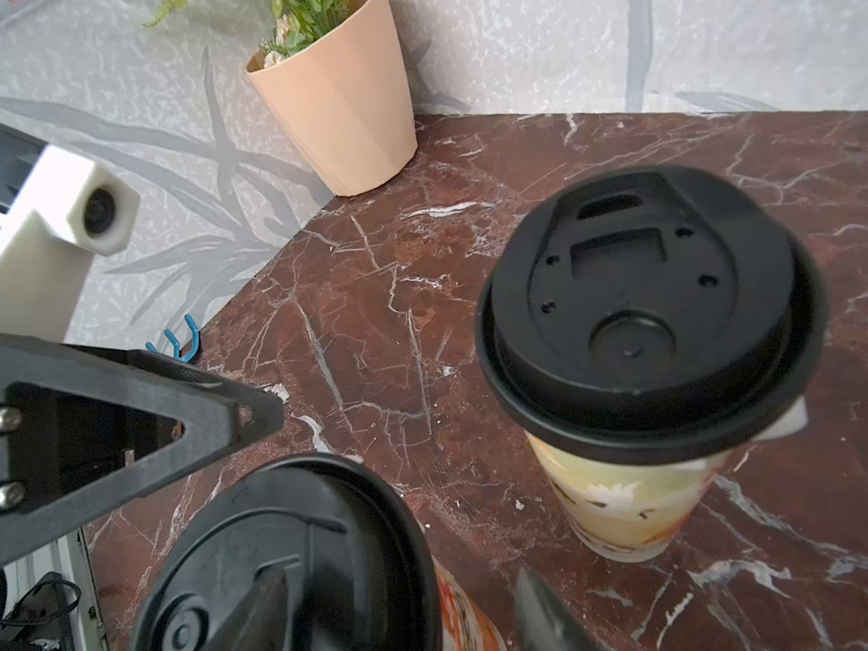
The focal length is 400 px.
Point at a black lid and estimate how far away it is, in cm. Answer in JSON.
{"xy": [644, 309], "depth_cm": 10.5}
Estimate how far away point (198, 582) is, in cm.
10.4
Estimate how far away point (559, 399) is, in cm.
10.8
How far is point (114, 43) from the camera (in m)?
0.469
